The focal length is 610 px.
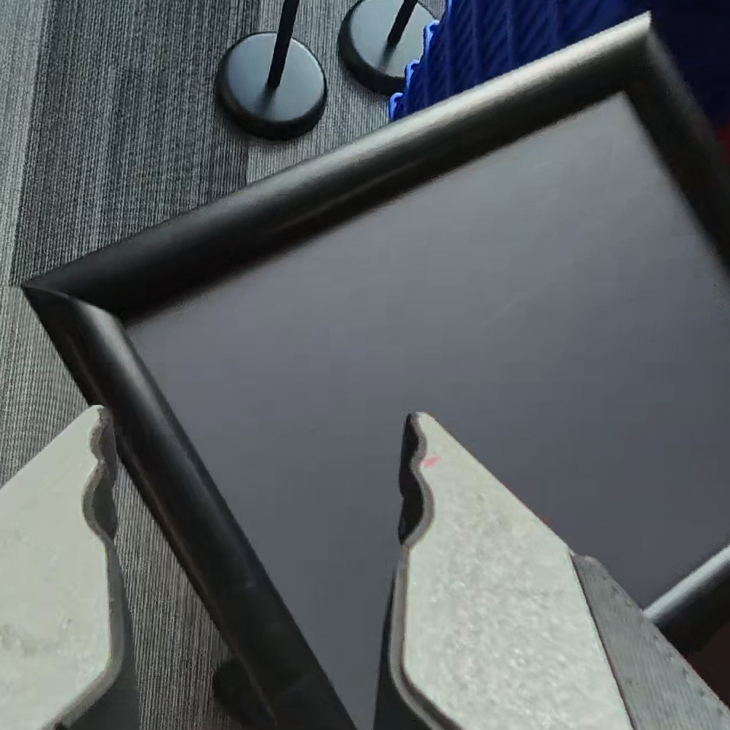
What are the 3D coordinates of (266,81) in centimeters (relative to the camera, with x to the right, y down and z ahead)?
(-24.1, -59.3, 143.5)

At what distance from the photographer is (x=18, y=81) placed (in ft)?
4.257

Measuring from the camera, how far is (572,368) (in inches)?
11.17

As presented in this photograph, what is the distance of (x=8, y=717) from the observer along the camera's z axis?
56 mm

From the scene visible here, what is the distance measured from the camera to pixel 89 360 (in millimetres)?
202

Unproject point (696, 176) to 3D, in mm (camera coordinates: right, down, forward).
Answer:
(145, -80, 335)

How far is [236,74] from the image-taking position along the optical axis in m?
1.416

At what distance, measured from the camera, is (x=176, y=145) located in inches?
53.91

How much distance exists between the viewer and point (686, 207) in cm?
33.2

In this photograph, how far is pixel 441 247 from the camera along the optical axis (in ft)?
0.907

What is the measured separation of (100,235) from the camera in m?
1.257

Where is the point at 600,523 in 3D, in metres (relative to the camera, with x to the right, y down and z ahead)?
(0.092, 0.068, 0.266)
